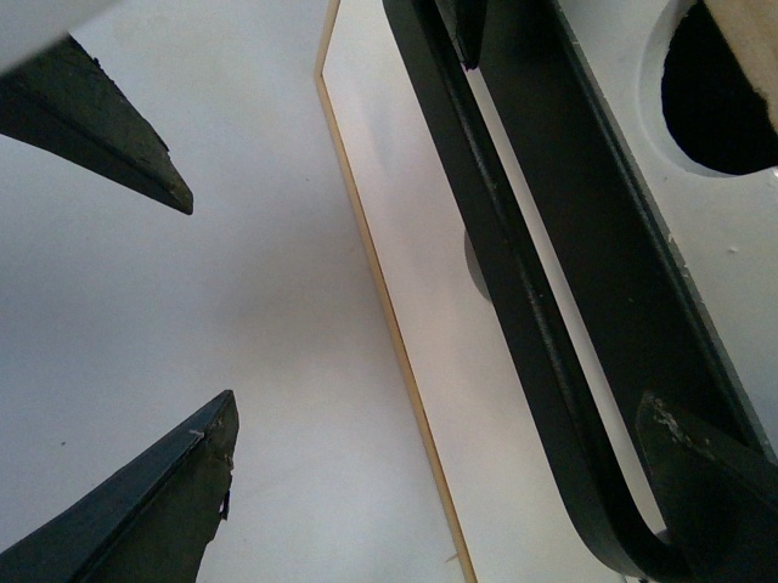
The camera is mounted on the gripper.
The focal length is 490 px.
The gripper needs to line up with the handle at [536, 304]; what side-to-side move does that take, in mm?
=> 21 mm right to line up with the handle at [536, 304].
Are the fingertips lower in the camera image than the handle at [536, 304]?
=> Yes.
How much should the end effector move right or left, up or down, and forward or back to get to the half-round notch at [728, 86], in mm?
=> It needs 54 mm right, 59 mm up and 20 mm forward.
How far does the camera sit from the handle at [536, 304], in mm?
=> 93 mm from the camera.
